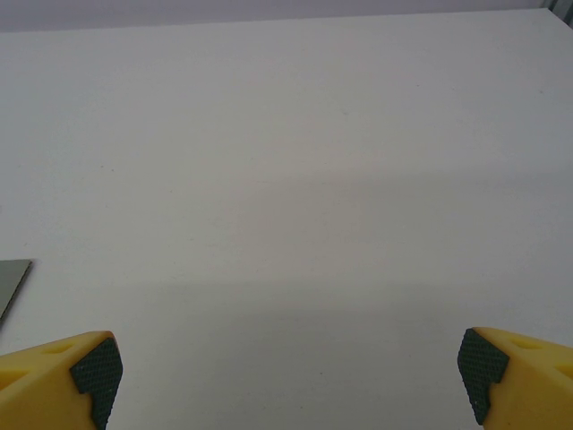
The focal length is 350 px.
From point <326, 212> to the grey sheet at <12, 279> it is 17cm.
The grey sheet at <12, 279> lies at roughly 18cm from the camera.
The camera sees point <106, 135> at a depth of 25cm.
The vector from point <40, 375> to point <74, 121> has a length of 25cm.
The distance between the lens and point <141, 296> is 17cm.
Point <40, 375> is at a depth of 7cm.
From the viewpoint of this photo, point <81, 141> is 25cm away.
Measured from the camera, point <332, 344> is 15cm away.
